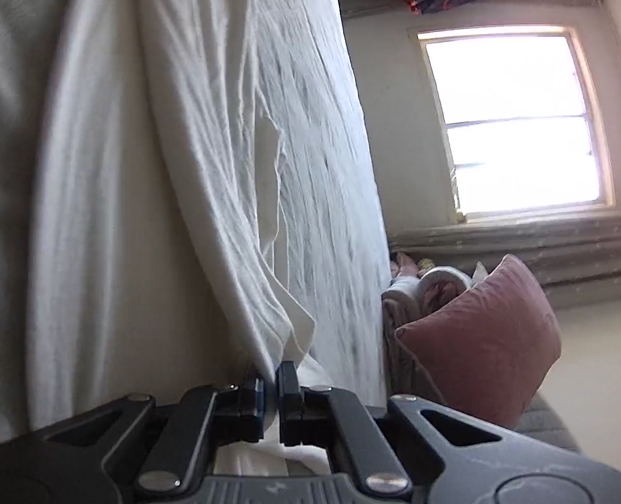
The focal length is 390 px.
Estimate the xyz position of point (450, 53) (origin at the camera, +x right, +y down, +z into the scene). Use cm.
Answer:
(101.1, -140.6, 237.1)

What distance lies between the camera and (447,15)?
7.288 ft

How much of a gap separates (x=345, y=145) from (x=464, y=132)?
2268 mm

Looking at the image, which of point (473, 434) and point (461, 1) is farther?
point (461, 1)

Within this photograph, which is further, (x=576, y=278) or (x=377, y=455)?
(x=576, y=278)

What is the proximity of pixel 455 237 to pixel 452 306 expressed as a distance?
1.52 meters

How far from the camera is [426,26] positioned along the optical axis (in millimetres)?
2273

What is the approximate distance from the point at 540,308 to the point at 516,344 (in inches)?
8.88

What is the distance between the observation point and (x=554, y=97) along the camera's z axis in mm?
2260

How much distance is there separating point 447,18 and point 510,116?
807mm

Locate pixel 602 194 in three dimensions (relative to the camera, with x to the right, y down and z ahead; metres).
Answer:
(2.170, -0.456, 2.256)

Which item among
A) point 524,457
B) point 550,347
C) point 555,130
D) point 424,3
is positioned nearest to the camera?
point 524,457

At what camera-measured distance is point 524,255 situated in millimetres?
2293

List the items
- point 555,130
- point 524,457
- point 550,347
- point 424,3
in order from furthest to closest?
1. point 555,130
2. point 424,3
3. point 550,347
4. point 524,457

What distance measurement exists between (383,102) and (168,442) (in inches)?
103.95

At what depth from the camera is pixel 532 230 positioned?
7.335ft

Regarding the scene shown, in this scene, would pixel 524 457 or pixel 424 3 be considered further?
pixel 424 3

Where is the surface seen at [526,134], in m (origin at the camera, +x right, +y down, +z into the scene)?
(1.551, -0.847, 2.379)

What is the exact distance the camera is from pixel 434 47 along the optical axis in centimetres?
238.6

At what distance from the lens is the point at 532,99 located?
90.72 inches

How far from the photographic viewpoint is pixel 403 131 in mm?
2452

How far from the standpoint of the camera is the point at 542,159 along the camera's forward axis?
7.825ft

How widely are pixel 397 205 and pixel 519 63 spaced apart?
4.734 feet
